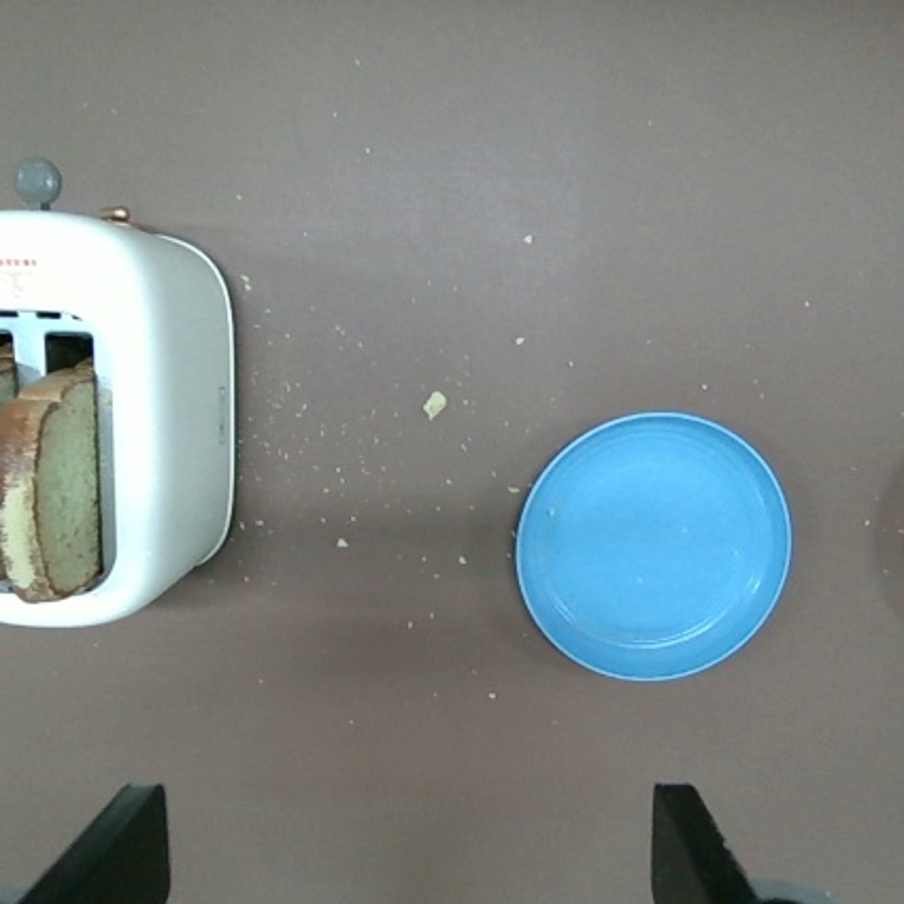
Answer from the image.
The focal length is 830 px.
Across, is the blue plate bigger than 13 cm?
yes
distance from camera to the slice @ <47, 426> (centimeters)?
about 37.5 cm
